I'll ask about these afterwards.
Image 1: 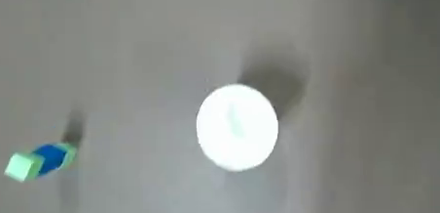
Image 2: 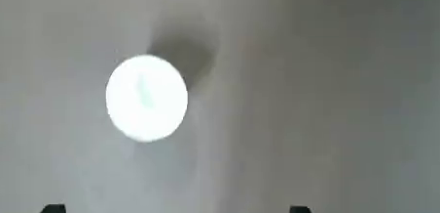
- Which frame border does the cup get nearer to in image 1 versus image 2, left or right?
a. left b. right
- b.
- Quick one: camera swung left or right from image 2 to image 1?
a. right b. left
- b.
